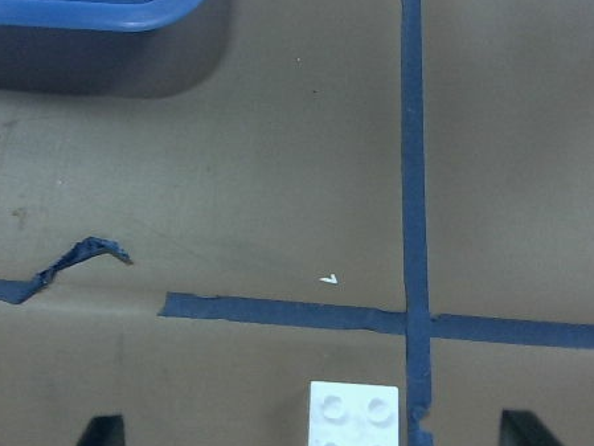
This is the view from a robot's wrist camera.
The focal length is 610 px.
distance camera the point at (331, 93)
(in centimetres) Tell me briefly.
28.8 cm.
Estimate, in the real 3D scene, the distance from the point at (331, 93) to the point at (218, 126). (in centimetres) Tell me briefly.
About 5.5 cm apart.
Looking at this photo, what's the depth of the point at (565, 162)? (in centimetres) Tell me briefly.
28.3 cm from the camera.
